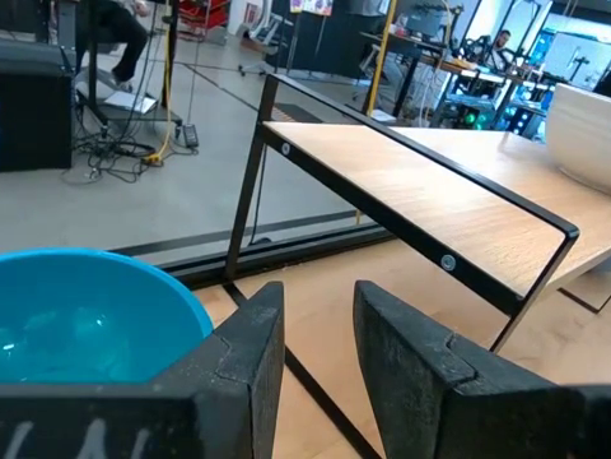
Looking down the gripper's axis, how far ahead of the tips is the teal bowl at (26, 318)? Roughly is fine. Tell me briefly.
The gripper's remaining advance to be level with the teal bowl at (26, 318) is 11 cm.
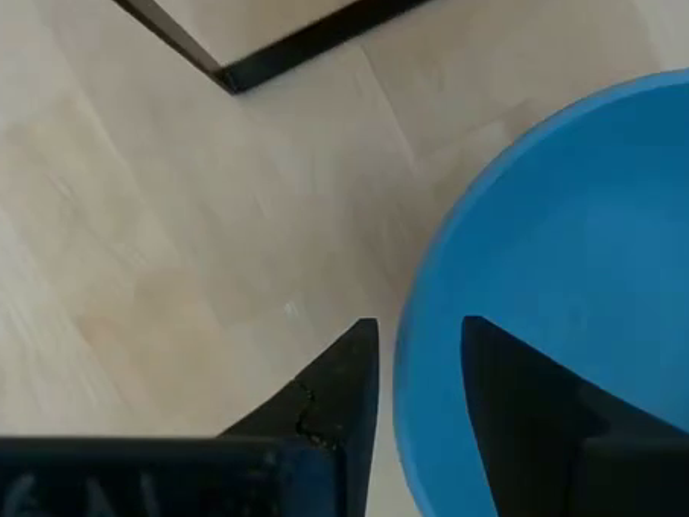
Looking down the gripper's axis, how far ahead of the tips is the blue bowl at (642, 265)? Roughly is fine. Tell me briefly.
The gripper's remaining advance to be level with the blue bowl at (642, 265) is 7 cm.
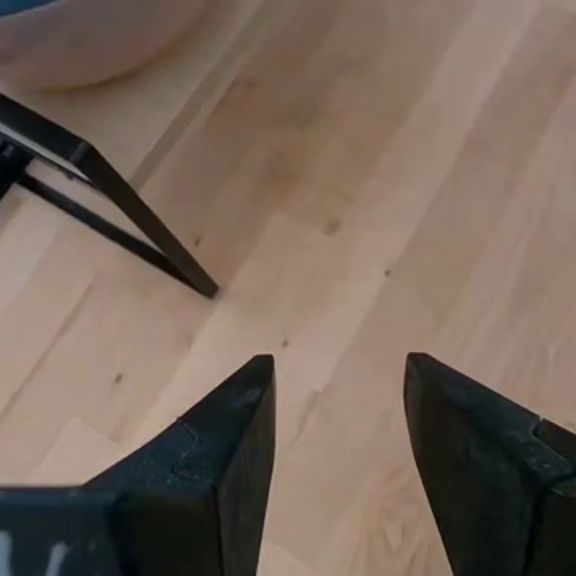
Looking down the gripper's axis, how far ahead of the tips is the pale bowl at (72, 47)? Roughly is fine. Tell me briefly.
The gripper's remaining advance to be level with the pale bowl at (72, 47) is 12 cm.
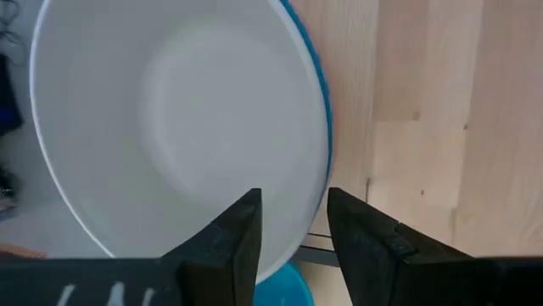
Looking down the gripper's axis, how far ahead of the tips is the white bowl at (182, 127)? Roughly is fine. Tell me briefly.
The gripper's remaining advance to be level with the white bowl at (182, 127) is 11 cm.
